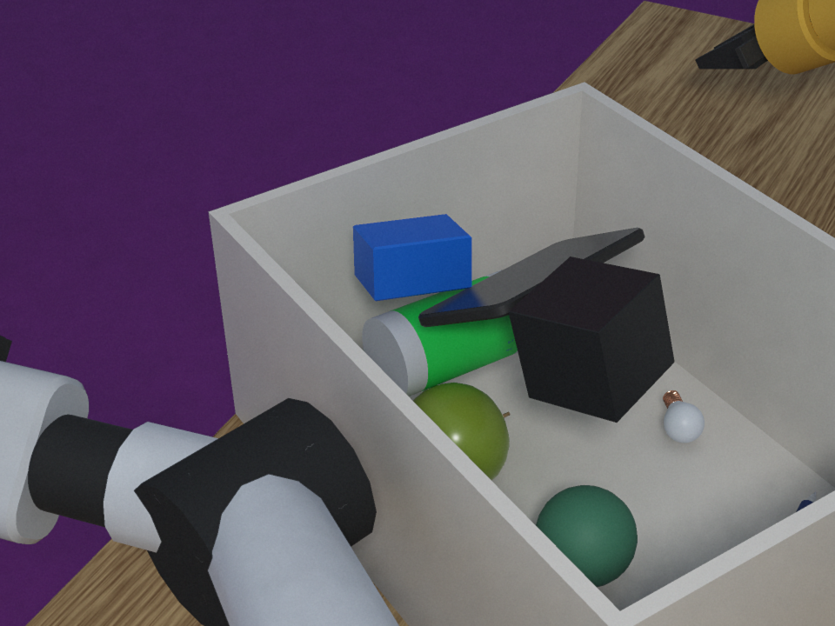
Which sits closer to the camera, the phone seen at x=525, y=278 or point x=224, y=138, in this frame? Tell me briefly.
Pretty sure it's the phone seen at x=525, y=278.
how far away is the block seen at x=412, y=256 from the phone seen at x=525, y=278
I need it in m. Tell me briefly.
Roughly 0.071 meters.
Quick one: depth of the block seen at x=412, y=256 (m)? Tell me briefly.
Roughly 0.836 meters.
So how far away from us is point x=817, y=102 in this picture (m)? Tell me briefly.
Looks like 1.292 meters.
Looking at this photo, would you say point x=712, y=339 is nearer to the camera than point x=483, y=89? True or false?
True.
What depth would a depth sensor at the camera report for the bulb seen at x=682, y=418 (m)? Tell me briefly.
0.901 meters, roughly.
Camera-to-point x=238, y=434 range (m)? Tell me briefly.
Close to 0.699 meters.
